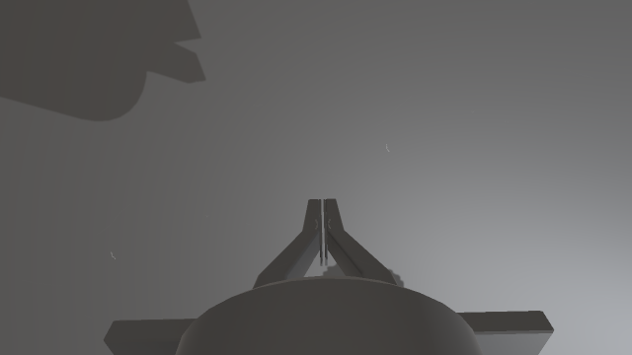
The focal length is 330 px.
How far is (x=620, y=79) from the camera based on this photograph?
0.230 m

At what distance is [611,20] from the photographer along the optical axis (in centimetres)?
22.0

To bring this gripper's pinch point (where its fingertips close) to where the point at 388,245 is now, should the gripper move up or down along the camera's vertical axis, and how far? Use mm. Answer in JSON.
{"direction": "down", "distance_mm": 34}

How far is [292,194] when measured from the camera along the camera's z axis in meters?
0.213

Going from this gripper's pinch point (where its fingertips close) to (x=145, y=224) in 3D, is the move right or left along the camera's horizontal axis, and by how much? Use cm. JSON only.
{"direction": "left", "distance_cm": 10.7}

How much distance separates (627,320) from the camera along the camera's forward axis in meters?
0.275

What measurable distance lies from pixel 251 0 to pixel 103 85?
3.76 inches

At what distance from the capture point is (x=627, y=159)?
244 mm

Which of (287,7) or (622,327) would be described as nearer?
(287,7)

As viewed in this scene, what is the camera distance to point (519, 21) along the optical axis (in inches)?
8.33

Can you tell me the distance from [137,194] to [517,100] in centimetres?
25.1

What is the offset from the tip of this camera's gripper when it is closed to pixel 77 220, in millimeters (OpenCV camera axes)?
(-145, 13, 63)

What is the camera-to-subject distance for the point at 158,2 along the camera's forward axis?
0.181 metres

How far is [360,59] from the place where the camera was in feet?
0.665

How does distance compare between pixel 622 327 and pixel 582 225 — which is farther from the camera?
pixel 622 327

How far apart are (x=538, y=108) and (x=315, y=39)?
158mm

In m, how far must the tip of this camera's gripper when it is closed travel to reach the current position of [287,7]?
0.126

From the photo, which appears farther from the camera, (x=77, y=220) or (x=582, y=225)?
(x=582, y=225)

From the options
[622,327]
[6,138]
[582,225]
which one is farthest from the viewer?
[622,327]

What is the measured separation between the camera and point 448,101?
0.707ft

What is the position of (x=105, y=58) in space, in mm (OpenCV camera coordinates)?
(-116, -66, 183)

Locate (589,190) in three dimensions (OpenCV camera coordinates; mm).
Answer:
(201, 10, 244)

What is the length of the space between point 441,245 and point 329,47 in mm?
154

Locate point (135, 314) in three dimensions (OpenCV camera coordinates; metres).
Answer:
(-0.116, 0.088, 0.215)

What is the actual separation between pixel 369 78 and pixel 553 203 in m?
0.165

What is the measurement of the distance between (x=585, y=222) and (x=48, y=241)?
36.5 centimetres

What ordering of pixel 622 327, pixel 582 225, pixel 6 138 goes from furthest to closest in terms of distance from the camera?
1. pixel 622 327
2. pixel 582 225
3. pixel 6 138
